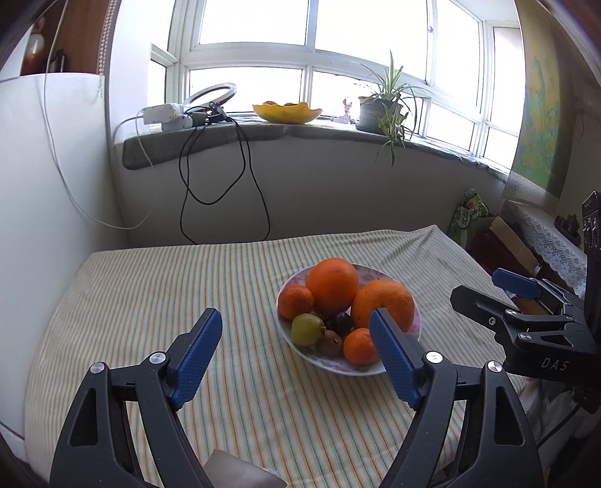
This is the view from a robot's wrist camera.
The surface at (129, 107) appears at a camera distance of 44.9 cm.
The depth of the surface at (443, 333) is 25.9 cm.
The distance from the surface at (443, 333) to the surface at (320, 92) is 135.2 cm.
Relative to the camera, the surface at (320, 92) sits at a depth of 112.5 cm.
The surface at (110, 279) lies at roughly 29.7 cm from the camera.
